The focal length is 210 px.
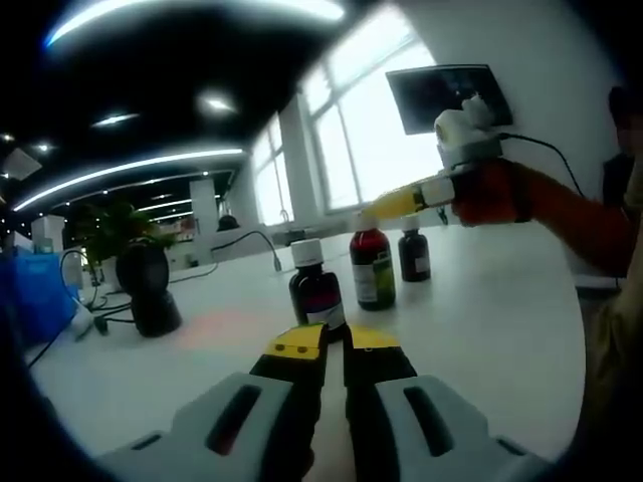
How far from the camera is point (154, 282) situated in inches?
8.64

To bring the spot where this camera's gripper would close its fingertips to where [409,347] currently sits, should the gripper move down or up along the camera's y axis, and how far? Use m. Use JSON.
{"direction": "down", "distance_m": 0.042}

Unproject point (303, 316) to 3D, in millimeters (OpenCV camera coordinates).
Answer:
(-23, 75, 184)

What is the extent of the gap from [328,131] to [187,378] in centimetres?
228.8

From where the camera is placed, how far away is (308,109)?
2233 mm

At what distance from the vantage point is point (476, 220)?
0.646 feet

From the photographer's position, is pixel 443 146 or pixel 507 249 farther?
pixel 507 249

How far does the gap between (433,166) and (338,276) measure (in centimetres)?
123.5

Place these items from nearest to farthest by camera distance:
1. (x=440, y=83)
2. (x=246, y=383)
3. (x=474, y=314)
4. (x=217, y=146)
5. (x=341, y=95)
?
(x=246, y=383)
(x=474, y=314)
(x=440, y=83)
(x=341, y=95)
(x=217, y=146)

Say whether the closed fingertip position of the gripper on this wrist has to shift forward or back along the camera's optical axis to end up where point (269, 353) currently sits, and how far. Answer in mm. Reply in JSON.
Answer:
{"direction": "back", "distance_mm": 46}

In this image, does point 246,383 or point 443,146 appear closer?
point 246,383

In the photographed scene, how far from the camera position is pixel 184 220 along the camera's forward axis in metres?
4.21

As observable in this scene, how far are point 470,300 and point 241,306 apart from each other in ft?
1.06

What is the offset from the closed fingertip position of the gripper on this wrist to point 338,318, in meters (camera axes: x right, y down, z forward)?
(0.011, 0.028, 0.064)

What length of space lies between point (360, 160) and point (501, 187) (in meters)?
1.75

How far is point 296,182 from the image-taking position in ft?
8.67

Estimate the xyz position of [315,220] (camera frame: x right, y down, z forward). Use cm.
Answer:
(-15.1, -17.0, 246.9)

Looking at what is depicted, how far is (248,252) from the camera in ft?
3.88

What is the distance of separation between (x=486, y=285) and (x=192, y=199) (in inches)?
217.48

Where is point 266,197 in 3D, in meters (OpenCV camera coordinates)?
(-1.152, -0.698, 3.788)

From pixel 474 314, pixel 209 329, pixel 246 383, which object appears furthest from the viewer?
pixel 209 329

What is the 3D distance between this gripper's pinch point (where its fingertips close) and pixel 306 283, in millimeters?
61

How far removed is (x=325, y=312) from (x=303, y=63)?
295.7 centimetres

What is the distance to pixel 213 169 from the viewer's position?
4065 millimetres

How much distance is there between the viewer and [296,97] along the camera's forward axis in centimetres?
224.4

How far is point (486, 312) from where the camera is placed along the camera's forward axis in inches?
6.06
